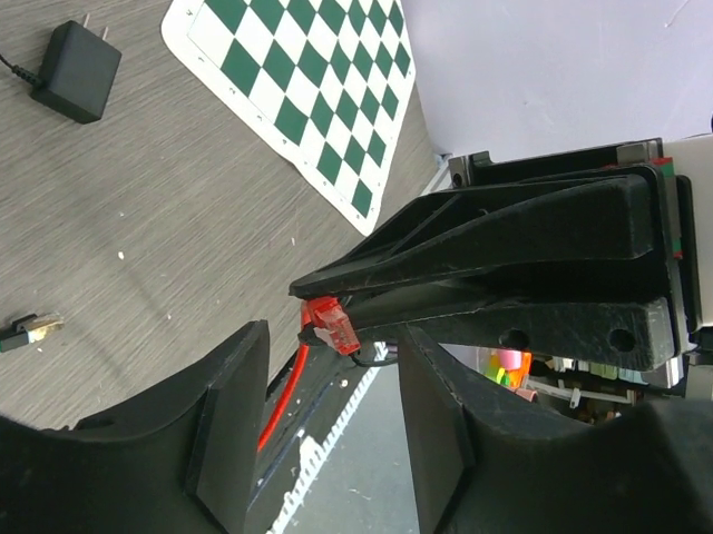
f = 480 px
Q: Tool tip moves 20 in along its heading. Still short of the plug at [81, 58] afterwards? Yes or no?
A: no
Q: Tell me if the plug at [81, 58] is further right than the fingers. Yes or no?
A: no
